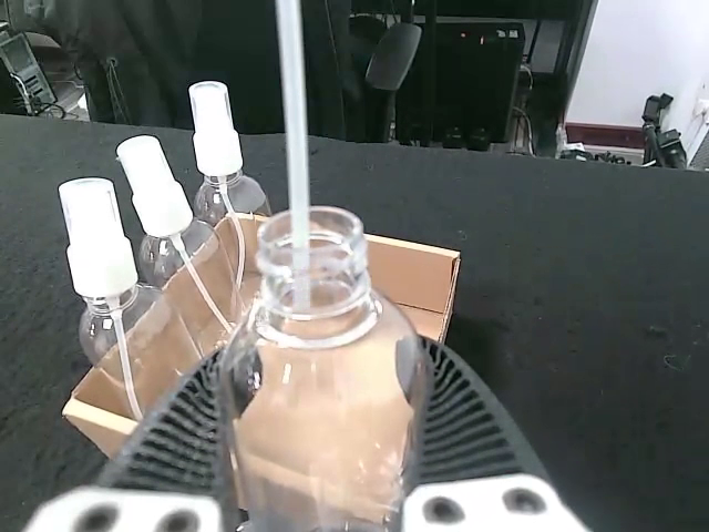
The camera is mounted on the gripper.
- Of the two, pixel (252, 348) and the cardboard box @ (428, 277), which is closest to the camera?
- Pixel (252, 348).
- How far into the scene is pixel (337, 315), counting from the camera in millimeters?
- 100 mm.
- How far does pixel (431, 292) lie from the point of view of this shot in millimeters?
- 290 mm.
